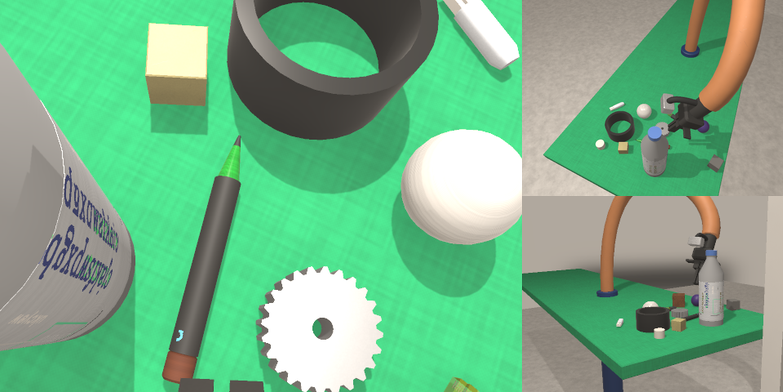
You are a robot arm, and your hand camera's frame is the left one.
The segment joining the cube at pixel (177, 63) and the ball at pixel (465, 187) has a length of 13.4 centimeters.
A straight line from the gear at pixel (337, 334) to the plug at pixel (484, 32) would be 18.4 centimeters long.
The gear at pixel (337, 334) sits 19.1 centimeters from the camera.
